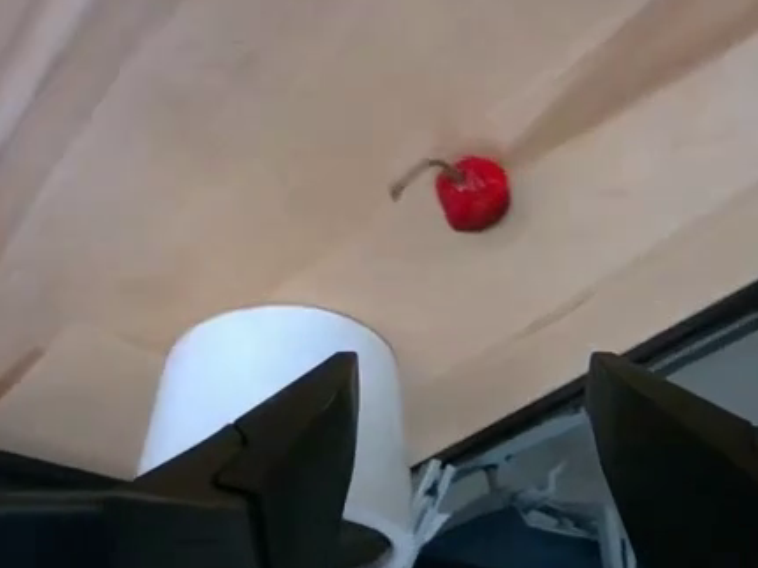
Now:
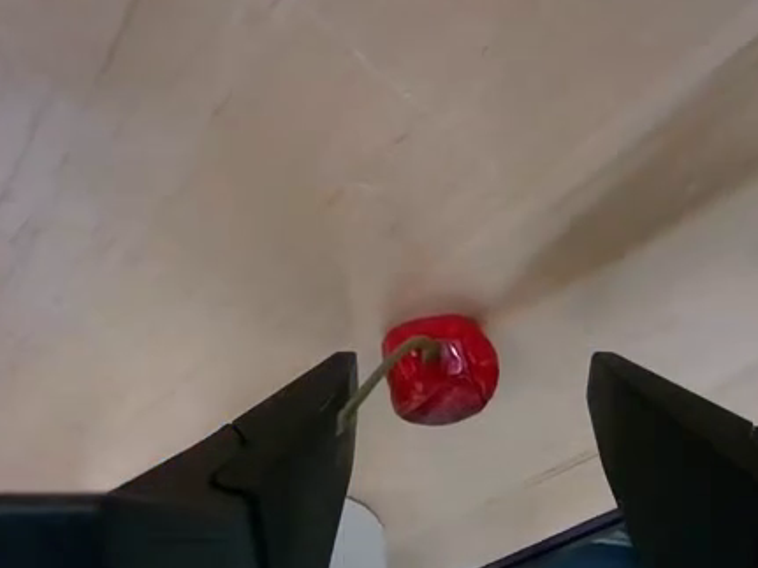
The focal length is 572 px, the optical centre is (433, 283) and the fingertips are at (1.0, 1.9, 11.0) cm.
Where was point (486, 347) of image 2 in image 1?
[502, 179]
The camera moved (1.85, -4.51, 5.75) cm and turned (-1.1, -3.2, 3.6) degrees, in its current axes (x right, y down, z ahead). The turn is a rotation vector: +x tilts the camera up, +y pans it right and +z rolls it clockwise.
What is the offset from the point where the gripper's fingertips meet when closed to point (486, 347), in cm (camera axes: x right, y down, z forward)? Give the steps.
In image 1: (502, 179)
Lens distortion: small
With the camera's turn undone = (502, 179) rotated by (1.1, 3.2, -3.6) degrees = (528, 162)
Disparity in y = 162 − 347 = -185 px
Pixels from centre = 162 − 283 = -121 px
Depth = (focal length × move down − pixels from centre × move ahead) / disparity = (572 × (-4.51) − (-121) × 5.75) / (-185) = (-2579.72 − (-695.75)) / (-185) = -1883.97 / (-185) = 10.2 cm
Right of the camera = (x − centre x) × depth / focal length = (486 − 433) × 10.2 / 572 = 0.9 cm
Down from the camera = (y − centre y) × depth / focal length = (347 − 283) × 10.2 / 572 = 1.1 cm
From the fingertips = (right, down, depth) − fingertips = (0.9, 1.1, 10.2) − (1.0, 1.9, 11.0) = (-0.1, -0.8, -0.8) cm
Would closing now pinch that exact spot? yes
